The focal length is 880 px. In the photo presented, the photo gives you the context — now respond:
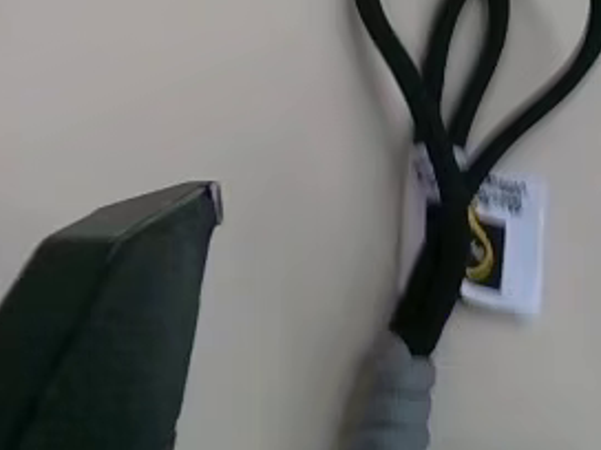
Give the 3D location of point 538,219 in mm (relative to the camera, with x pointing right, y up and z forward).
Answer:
(48, 1, 175)

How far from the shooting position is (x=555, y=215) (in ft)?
0.58

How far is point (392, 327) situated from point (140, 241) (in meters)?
0.09

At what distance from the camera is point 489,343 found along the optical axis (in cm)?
16.6

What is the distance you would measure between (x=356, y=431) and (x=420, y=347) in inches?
0.72

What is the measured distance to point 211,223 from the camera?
0.11 m

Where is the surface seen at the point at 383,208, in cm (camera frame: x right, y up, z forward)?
(1.6, 0.3, 16.8)

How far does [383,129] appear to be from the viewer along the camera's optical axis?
0.17 m

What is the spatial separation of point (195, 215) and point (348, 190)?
7.1 centimetres

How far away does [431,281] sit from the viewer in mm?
163

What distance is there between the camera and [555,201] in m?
0.18

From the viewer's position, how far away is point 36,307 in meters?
0.07

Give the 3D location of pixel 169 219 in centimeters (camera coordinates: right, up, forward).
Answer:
(-1.3, 0.1, 9.0)

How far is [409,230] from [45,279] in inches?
3.96

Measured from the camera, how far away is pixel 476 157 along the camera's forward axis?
17.4 centimetres

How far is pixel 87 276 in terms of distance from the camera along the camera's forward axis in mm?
75
